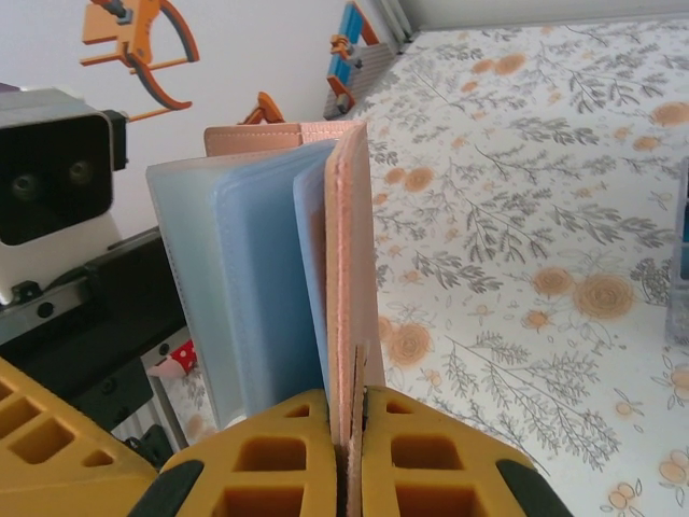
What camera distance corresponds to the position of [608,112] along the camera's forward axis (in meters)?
0.432

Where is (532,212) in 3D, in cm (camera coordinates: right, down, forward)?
(18.5, -4.5, 41.9)

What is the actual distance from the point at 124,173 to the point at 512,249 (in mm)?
545

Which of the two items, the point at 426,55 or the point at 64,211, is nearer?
the point at 64,211

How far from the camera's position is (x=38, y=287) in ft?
0.506

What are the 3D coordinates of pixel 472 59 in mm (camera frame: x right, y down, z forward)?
(183, -286, 611)

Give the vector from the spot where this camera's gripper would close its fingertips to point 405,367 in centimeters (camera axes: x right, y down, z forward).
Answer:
(5.6, 7.1, 31.1)

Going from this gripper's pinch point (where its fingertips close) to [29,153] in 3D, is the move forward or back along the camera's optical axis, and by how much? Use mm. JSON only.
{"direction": "forward", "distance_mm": 41}

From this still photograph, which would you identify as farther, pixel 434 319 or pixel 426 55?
pixel 426 55

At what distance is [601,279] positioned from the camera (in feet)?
1.145

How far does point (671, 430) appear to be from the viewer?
27.4cm

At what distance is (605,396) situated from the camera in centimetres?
30.3

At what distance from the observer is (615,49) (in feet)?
1.555

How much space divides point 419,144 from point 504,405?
1.179ft

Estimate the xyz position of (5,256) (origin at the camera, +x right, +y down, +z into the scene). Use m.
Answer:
(-0.116, 0.000, 0.144)

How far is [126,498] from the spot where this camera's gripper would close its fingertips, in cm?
5.6

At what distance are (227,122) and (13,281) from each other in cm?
59.1

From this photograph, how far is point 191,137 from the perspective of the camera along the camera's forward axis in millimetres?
661

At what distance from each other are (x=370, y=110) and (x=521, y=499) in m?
0.690

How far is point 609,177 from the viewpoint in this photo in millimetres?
393

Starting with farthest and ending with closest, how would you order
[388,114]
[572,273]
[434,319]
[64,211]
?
1. [388,114]
2. [434,319]
3. [572,273]
4. [64,211]

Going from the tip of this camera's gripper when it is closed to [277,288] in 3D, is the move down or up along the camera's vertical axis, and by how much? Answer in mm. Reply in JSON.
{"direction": "up", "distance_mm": 28}

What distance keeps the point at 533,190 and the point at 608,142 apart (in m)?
0.082

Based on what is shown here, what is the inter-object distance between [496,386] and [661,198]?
212mm

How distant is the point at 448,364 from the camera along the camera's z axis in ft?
1.254

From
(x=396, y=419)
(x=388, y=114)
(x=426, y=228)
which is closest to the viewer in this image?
(x=396, y=419)

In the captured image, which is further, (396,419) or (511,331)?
(511,331)
